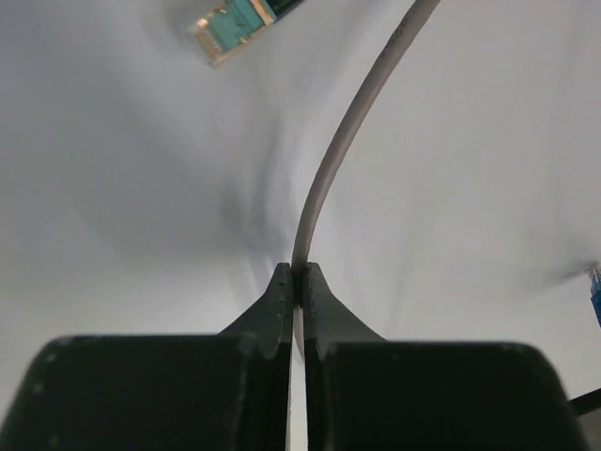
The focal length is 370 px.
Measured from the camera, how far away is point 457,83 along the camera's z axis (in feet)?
0.48

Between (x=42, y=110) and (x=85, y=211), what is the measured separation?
0.04 m

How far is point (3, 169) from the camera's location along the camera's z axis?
0.12 metres

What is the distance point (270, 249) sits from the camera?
0.522ft

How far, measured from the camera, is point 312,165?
5.72 inches

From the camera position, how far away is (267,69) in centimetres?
12.3

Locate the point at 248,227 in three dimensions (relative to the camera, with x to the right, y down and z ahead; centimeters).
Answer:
(-2.3, 0.0, 15.1)

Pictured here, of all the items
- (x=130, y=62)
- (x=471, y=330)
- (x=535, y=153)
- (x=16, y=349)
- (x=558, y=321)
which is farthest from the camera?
(x=558, y=321)

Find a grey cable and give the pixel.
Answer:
(329,160)

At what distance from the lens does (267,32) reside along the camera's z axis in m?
0.12

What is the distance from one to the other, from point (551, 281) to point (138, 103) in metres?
0.25

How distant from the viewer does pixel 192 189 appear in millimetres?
136

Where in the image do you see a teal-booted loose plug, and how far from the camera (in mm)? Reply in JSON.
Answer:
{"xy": [231, 23], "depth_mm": 110}

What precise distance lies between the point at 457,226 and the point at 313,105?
0.10 metres

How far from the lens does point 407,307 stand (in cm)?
20.2

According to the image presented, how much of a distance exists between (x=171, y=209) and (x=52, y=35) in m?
0.06

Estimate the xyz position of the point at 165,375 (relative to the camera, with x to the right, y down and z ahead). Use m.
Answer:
(-0.012, 0.013, 0.033)

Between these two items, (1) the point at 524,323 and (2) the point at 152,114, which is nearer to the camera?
(2) the point at 152,114

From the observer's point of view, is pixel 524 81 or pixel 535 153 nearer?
pixel 524 81
